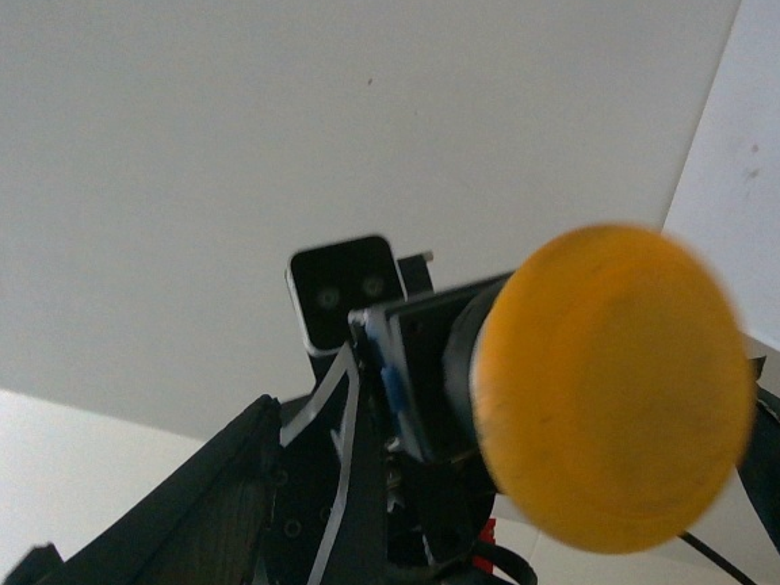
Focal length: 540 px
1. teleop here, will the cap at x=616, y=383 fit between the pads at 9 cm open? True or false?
true
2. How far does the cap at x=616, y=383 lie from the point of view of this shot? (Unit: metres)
The depth is 0.064 m.
